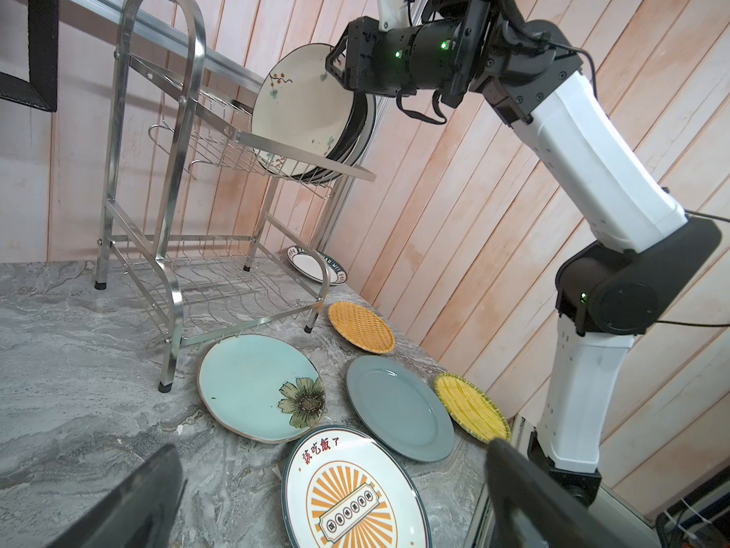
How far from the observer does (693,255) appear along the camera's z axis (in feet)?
1.097

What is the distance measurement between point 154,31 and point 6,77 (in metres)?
0.193

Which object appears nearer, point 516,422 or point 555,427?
point 555,427

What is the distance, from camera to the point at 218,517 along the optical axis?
0.300m

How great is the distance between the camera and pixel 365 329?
74.3 centimetres

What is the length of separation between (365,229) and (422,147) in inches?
10.65

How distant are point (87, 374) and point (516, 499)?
0.471 meters

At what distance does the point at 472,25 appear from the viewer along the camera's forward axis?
28.9 cm

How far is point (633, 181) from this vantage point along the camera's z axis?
329 mm

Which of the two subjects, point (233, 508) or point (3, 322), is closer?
point (233, 508)

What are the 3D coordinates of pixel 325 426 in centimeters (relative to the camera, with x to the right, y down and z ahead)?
(-5.9, 20.6, 43.5)

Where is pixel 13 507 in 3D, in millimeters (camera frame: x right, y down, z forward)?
(-304, 189, 229)

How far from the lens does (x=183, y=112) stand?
302 millimetres

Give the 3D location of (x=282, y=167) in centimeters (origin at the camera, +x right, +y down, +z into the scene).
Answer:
(-12.9, -15.2, 46.3)

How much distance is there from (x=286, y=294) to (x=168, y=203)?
399 millimetres

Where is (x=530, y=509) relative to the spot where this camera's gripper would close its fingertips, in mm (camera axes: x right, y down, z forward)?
(49, 0, -17)

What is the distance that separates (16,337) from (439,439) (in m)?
0.632

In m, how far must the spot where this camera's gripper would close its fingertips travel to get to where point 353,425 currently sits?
0.438

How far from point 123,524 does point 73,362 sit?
1.407 feet

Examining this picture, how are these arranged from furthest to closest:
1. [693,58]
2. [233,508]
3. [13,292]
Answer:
[693,58], [13,292], [233,508]

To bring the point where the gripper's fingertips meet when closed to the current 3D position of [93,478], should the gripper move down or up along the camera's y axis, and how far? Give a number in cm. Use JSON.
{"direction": "down", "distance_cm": 13.7}

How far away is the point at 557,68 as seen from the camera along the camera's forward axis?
0.294m

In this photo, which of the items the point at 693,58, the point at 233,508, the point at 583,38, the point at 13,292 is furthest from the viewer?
the point at 583,38

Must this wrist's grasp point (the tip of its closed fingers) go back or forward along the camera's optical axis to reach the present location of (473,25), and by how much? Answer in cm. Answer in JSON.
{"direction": "forward", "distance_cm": 19.5}

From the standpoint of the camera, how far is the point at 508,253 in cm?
79.1

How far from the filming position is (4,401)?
28.2cm

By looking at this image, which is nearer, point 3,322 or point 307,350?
point 3,322
